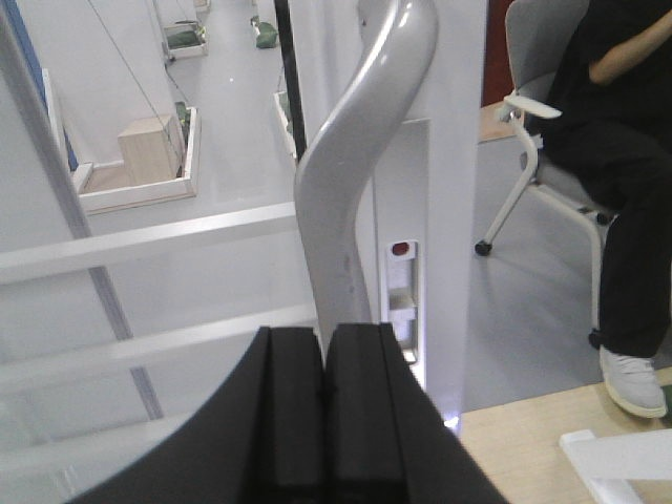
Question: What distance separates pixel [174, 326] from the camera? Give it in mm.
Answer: 294 mm.

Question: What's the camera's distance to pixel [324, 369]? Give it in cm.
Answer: 10.2 cm.

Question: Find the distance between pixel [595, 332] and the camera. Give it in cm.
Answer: 141.7 cm.

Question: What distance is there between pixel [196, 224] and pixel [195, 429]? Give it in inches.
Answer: 7.5 in.

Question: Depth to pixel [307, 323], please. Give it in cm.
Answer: 43.4 cm.

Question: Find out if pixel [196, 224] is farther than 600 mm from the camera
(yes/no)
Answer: No.

